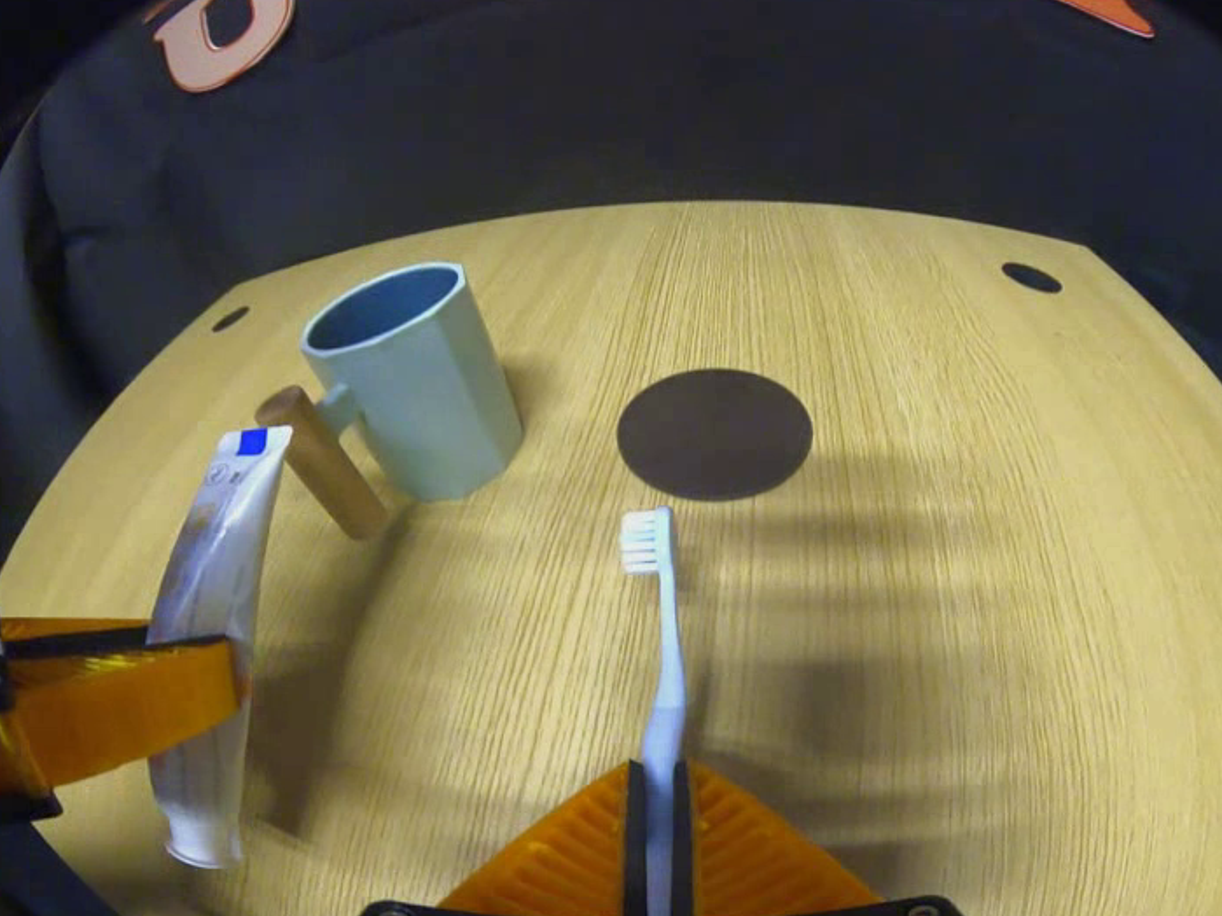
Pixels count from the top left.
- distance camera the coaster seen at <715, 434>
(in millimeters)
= 244
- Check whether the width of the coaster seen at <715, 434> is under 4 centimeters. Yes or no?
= no
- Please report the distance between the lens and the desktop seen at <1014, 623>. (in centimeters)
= 17.3
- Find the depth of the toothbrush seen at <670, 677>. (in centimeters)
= 15.7
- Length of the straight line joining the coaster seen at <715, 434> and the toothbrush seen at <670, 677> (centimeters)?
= 13.3
